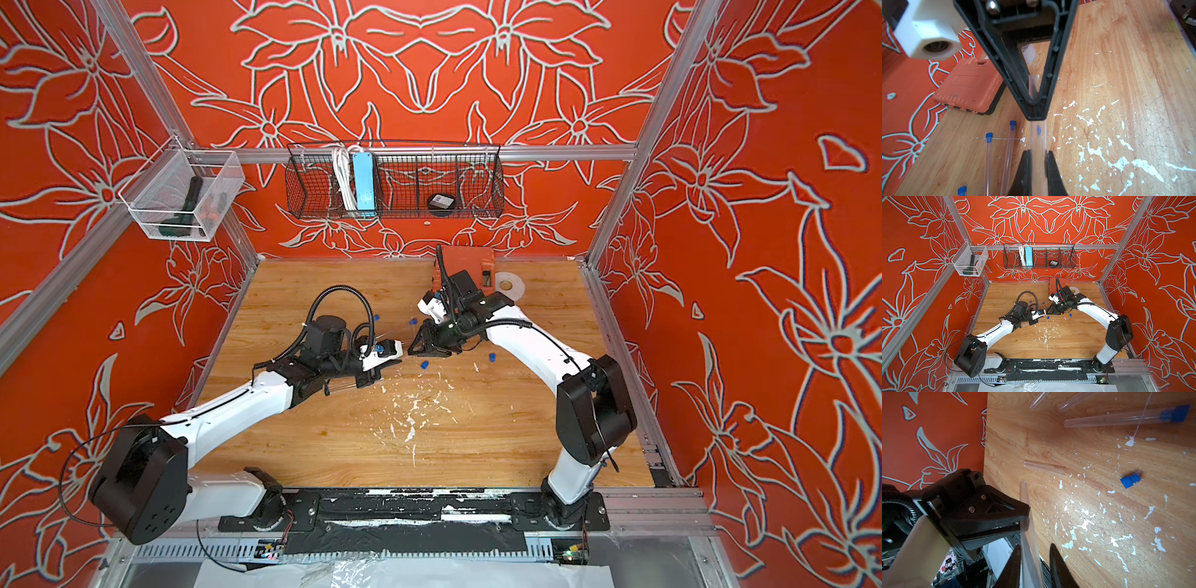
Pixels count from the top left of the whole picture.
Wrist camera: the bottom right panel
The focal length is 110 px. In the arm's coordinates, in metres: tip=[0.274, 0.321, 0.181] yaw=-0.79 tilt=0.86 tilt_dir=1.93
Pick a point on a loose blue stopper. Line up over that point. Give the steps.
Loose blue stopper: at (1129, 480)
Where the gripper would land: (1100, 507)
Offset right in the picture ≈ 0.040 m
Offset up in the picture ≈ 0.050 m
Picture right, in the arm's axes = (cos(yaw), sin(yaw)) = (cos(-0.79), sin(-0.79)) = (0.704, -0.710)
Picture up, in the arm's axes = (-sin(yaw), cos(yaw)) = (0.710, 0.704)
Move = offset right * picture right + offset up * picture up = 0.040 * (0.704, -0.710) + 0.050 * (0.710, 0.704) = (0.064, 0.007) m
Goal = tip + move = (0.274, 0.321) + (0.064, 0.007) = (0.338, 0.328) m
Length of the move = sqrt(0.064^2 + 0.007^2) = 0.064 m
Lined up to begin with (within 0.02 m)? 0.064 >= 0.02, so no
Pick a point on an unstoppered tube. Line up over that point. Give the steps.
Unstoppered tube: at (1043, 469)
Where the gripper would land: (1100, 507)
Offset right in the picture ≈ -0.139 m
Offset up in the picture ≈ 0.066 m
Picture right, in the arm's axes = (cos(yaw), sin(yaw)) = (cos(-0.79), sin(-0.79)) = (0.704, -0.710)
Picture up, in the arm's axes = (-sin(yaw), cos(yaw)) = (0.710, 0.704)
Move = offset right * picture right + offset up * picture up = -0.139 * (0.704, -0.710) + 0.066 * (0.710, 0.704) = (-0.051, 0.145) m
Goal = tip + move = (0.274, 0.321) + (-0.051, 0.145) = (0.223, 0.466) m
Length of the move = sqrt((-0.051)^2 + 0.145^2) = 0.154 m
Lined up to begin with (within 0.02 m)? 0.154 >= 0.02, so no
